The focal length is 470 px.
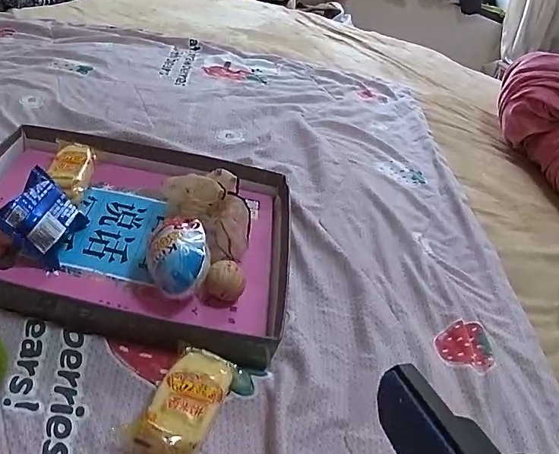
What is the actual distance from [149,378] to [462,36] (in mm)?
2968

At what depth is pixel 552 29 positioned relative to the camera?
251.7 centimetres

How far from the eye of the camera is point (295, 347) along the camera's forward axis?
350mm

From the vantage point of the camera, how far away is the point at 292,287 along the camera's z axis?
1.339 ft

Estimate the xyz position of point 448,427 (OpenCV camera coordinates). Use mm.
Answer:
(37, 41, 87)

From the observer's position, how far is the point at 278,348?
34.9 centimetres

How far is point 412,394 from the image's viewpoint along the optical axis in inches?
3.98

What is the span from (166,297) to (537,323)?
16.03 inches

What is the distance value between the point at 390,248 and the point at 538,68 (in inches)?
24.56

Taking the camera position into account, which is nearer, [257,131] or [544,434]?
[544,434]

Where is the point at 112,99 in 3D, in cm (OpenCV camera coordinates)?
(-22.4, -17.7, 59.4)

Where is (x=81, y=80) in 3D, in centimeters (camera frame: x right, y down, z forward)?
(-28.7, -22.2, 62.5)

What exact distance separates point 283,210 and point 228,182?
65 millimetres

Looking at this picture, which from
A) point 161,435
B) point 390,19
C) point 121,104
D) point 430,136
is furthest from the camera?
point 390,19

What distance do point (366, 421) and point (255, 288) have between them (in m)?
0.146

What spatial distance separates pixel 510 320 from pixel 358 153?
31.0 centimetres

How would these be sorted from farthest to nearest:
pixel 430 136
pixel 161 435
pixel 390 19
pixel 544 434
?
pixel 390 19, pixel 430 136, pixel 544 434, pixel 161 435

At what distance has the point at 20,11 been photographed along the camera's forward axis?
0.972 metres

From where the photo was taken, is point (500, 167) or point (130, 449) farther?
point (500, 167)

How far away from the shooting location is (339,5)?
2311mm

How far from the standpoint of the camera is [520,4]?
2.370 m

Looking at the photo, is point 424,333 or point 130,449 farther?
point 424,333

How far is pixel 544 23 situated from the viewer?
245.3cm
